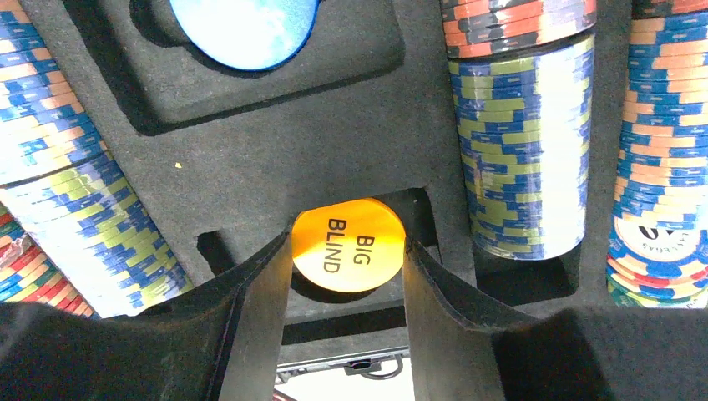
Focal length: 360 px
Relative to the camera, point (687, 312) sits at a depth of 33 millimetres.
Straight-line distance, point (536, 274) to point (140, 180): 164 millimetres.
The range offset of point (302, 337) beyond point (689, 167) is 63 millimetres.
Taking depth into account, point (524, 64) and point (687, 312) are 74 millimetres apart.
Straight-line distance, point (689, 167) to point (662, 236): 44 millimetres.
Taking point (524, 64) as the reference, point (536, 274) is farther away by 69 millimetres.
